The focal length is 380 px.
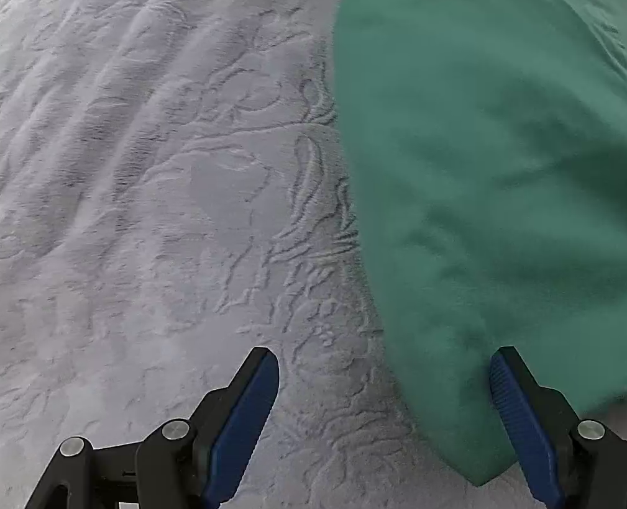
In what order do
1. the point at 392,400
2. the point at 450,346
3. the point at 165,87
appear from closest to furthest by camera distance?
the point at 450,346 < the point at 392,400 < the point at 165,87

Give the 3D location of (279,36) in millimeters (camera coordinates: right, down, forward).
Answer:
(-23, -121, 189)

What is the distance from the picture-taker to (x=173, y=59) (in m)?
0.19

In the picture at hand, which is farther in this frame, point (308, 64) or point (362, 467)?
point (308, 64)

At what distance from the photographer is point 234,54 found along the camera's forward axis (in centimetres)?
18.7

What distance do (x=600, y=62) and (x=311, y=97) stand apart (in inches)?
6.09

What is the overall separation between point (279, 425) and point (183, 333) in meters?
0.06

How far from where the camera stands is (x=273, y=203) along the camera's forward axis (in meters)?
0.17

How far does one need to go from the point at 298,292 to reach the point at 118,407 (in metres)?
0.10

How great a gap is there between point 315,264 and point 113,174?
0.12 meters

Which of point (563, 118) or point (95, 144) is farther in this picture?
point (95, 144)

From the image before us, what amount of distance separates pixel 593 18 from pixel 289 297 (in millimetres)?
239

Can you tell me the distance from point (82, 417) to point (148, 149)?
5.34 inches

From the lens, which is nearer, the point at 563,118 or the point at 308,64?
the point at 563,118

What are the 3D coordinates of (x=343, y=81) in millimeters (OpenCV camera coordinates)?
(11, -77, 160)

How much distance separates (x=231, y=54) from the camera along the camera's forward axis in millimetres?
187

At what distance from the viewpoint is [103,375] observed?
155mm

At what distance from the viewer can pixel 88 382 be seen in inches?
6.10

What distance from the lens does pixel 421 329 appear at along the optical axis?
121mm

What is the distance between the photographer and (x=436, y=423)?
0.372 ft

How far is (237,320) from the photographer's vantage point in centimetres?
15.8

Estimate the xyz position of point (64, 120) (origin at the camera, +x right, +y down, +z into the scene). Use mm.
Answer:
(-153, -78, 185)

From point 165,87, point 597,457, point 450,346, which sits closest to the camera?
point 597,457
